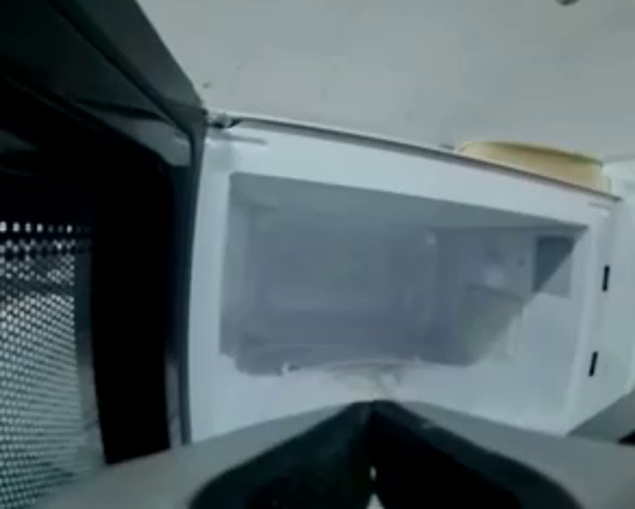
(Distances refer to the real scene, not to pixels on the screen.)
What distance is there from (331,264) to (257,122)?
31.0 cm

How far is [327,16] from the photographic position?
307.3cm

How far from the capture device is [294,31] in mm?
3369

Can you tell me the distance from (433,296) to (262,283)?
0.253 metres

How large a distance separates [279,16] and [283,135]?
3.933 metres

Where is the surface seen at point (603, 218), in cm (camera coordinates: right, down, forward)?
(25.1, -3.0, 22.6)

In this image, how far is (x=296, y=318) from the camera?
47.3 cm

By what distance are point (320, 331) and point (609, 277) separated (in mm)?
369

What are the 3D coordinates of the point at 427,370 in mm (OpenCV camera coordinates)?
(122, 133, 347)

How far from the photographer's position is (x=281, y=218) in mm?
447

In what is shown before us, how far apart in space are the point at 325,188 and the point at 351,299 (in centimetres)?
30.9

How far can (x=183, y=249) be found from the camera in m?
0.154

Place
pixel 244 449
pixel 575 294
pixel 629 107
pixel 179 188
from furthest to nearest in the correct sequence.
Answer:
pixel 629 107, pixel 575 294, pixel 179 188, pixel 244 449

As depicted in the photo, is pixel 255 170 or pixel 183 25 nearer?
pixel 255 170

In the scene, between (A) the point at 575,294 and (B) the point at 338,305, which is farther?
(B) the point at 338,305

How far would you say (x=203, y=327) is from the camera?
0.178m

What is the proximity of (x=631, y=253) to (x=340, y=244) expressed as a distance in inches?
13.76

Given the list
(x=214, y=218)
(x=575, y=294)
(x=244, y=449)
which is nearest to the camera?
(x=244, y=449)

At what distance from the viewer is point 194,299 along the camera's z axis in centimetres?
17.3

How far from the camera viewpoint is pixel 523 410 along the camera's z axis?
11.11 inches

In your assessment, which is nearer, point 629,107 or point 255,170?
point 255,170

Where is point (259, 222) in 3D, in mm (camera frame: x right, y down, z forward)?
(-78, -42, 441)

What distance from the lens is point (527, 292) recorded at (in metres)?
0.300
